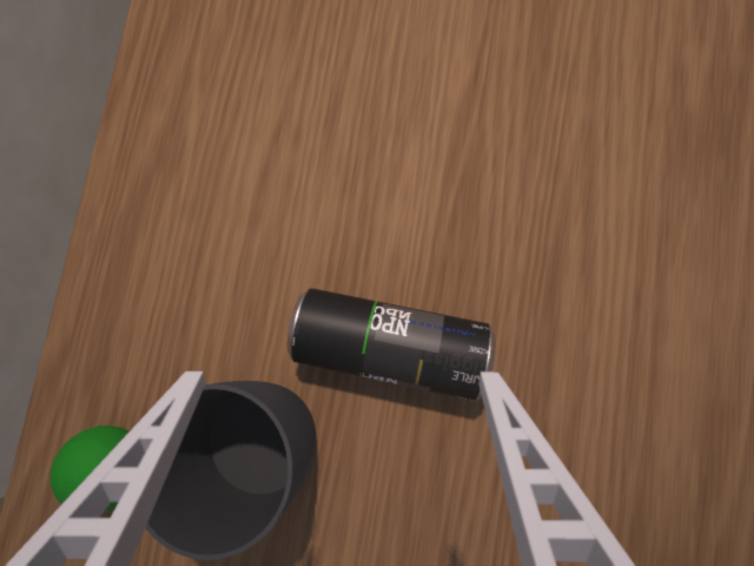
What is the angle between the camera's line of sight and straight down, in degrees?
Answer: 9°
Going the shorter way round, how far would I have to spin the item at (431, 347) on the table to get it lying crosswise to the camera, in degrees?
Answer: 12°
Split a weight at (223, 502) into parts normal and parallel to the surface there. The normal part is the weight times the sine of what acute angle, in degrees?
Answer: 5°
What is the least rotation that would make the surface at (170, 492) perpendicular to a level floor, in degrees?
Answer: 1°
